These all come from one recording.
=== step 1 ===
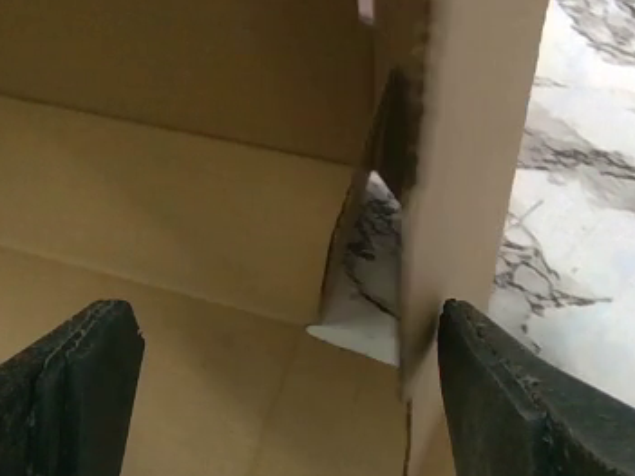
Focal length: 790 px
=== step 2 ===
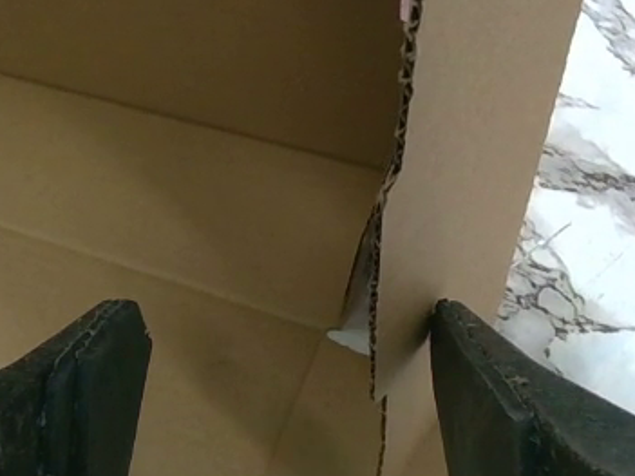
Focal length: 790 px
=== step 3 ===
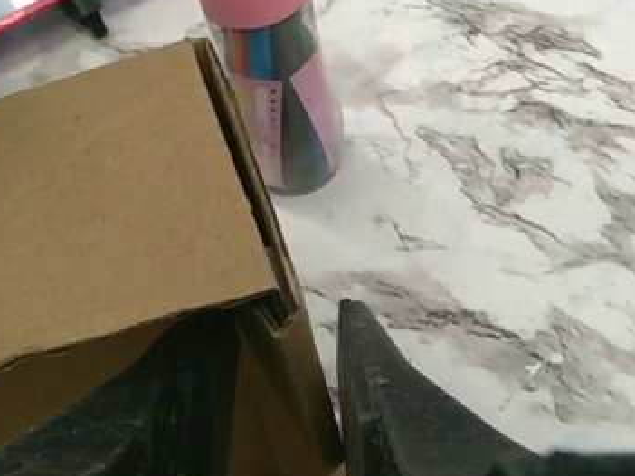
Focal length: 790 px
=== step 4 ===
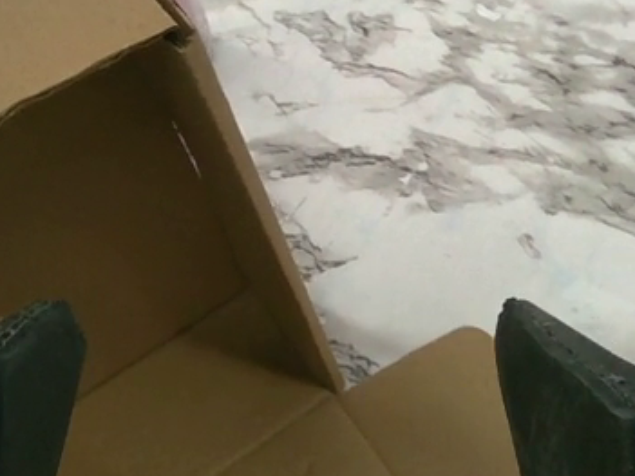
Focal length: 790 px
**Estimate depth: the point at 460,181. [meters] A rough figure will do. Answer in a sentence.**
The camera is 0.34 m from the point at 460,181.

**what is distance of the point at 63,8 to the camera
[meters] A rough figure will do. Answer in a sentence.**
The point at 63,8 sits about 0.15 m away.

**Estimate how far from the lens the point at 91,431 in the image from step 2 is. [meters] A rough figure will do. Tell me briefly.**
0.11 m or so.

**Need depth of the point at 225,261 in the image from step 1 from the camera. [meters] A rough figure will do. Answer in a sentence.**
The depth is 0.25 m.

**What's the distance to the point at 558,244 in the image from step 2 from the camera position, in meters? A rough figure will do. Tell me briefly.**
Roughly 0.25 m.

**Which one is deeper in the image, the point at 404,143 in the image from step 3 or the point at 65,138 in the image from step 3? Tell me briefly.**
Farther: the point at 404,143 in the image from step 3

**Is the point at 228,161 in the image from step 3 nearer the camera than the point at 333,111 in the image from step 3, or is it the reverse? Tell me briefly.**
the point at 228,161 in the image from step 3

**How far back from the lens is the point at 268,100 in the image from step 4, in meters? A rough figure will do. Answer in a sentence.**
That's 0.39 m.

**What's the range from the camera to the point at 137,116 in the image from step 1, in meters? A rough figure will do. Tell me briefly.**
Somewhere near 0.28 m.

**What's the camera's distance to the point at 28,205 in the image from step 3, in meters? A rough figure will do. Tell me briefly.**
Somewhere near 0.11 m.

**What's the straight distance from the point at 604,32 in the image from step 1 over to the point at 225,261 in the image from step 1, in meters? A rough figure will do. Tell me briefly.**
Around 0.17 m.

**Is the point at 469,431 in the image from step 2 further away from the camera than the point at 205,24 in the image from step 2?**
nope

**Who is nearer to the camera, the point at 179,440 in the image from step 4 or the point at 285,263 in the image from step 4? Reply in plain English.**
The point at 285,263 in the image from step 4, it seems.

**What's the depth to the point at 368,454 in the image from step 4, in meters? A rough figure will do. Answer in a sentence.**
The camera is 0.28 m from the point at 368,454 in the image from step 4.

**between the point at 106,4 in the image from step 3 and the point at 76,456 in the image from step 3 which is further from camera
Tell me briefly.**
the point at 106,4 in the image from step 3

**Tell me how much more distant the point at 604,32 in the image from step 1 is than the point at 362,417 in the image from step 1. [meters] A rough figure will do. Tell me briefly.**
Close to 0.08 m.

